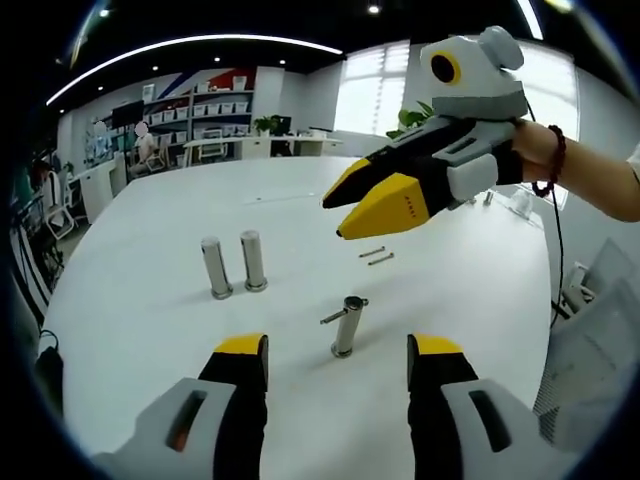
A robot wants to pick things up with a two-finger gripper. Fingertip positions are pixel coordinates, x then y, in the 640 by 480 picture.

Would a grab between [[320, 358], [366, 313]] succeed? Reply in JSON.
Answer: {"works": true}

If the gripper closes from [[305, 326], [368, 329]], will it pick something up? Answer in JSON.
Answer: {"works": true}

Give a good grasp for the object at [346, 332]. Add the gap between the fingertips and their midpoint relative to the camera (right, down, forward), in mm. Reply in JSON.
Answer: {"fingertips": [[325, 306], [364, 355]], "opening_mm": 54, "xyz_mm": [7, 65, 151]}

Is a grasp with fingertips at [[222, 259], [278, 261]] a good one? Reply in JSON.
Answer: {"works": false, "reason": "blocked"}

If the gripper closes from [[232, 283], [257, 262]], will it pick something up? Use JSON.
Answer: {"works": false, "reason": "finger_hits_object"}

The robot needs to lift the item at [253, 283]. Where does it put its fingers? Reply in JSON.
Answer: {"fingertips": [[233, 263], [272, 258]]}

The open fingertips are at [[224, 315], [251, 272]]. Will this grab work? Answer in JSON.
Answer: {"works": false, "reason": "misses"}

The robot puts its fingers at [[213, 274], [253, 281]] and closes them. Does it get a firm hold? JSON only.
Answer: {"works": false, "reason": "finger_hits_object"}

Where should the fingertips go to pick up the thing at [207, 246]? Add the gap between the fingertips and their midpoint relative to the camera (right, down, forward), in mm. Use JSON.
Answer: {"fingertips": [[192, 266], [240, 268]], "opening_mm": 54, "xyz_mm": [-120, 24, 188]}

